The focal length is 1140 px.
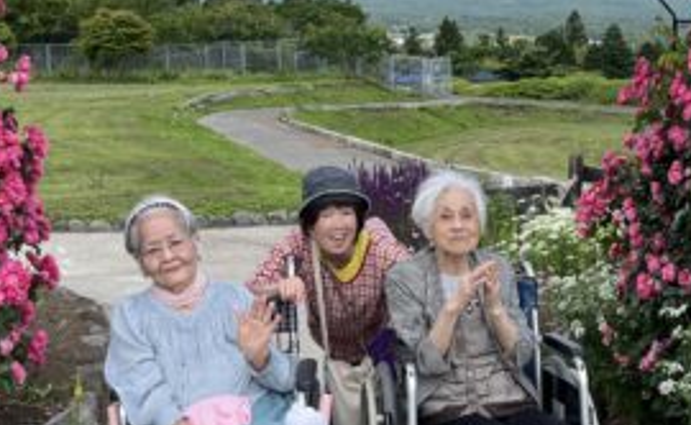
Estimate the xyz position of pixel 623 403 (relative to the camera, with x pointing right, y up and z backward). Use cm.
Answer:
(120, -82, -492)

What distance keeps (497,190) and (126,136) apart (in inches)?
426

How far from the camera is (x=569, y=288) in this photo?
569cm

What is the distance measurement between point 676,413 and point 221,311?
1.83 m

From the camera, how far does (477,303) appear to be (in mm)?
3586

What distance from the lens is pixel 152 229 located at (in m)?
3.40

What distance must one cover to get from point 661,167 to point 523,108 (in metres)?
28.2

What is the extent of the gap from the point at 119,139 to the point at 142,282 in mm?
10867

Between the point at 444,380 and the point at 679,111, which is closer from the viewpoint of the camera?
the point at 444,380

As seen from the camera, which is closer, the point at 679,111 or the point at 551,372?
the point at 551,372

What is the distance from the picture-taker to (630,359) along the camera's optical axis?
15.3ft

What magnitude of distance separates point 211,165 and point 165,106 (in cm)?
1079

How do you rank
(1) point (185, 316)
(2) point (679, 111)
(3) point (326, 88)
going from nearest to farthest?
1. (1) point (185, 316)
2. (2) point (679, 111)
3. (3) point (326, 88)

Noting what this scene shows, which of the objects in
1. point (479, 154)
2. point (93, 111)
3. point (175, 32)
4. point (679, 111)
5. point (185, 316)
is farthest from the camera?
point (175, 32)

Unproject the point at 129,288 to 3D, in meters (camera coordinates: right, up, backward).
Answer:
(-1.51, -0.53, -8.05)

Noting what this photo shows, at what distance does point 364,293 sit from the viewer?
12.7 ft

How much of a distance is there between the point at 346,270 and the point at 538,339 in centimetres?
68

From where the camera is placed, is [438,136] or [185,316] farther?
[438,136]

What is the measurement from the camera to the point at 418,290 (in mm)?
3551

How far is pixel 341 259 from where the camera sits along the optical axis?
12.5 ft

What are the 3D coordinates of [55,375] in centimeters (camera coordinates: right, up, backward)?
(-140, -78, -558)

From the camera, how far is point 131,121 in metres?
21.7

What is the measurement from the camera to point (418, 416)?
3432mm
